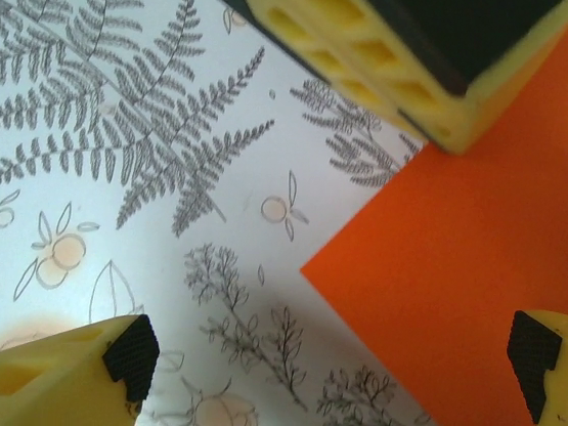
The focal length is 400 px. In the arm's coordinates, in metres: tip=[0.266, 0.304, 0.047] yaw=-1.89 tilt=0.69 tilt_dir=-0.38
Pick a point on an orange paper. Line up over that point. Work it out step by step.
Orange paper: pixel (536, 220)
Going straight down, the gripper lands at: (328, 319)
Error right in the picture: about 0.071 m
Error up in the picture: about 0.030 m
Picture right, in the arm's axes = (cos(yaw), sin(yaw)) = (cos(-1.89), sin(-1.89)) = (-0.314, -0.949)
Picture up, in the arm's axes = (-sin(yaw), cos(yaw)) = (0.949, -0.314)
Move = error right * picture right + error up * picture up = 0.071 * (-0.314, -0.949) + 0.030 * (0.949, -0.314) = (0.006, -0.077) m
Goal = tip + move = (0.266, 0.304) + (0.006, -0.077) = (0.272, 0.227) m
Distance to move = sqrt(0.006^2 + (-0.077)^2) = 0.077 m
Lined up before the move (within 0.02 m)? 0.077 >= 0.02, so no
